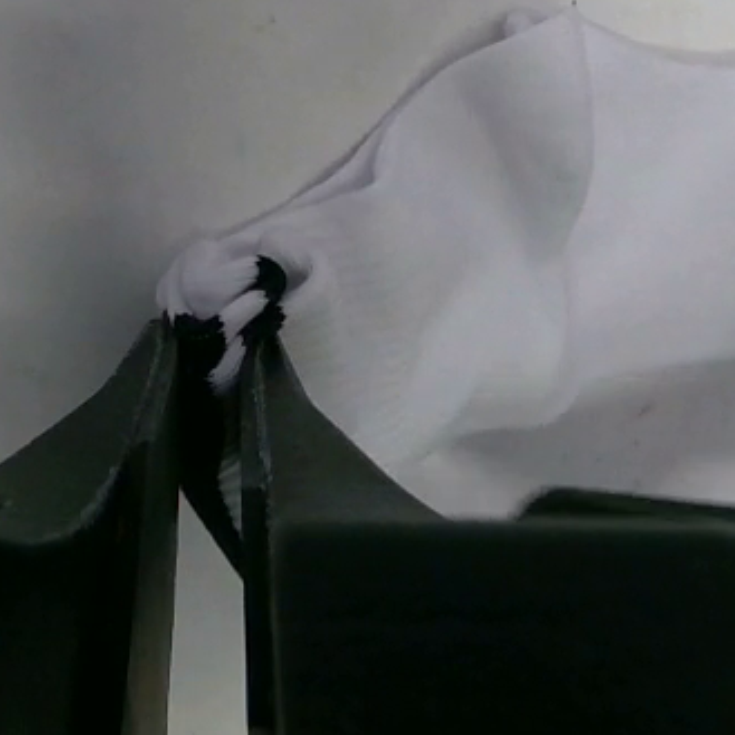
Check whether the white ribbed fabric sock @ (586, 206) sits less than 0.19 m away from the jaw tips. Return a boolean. True
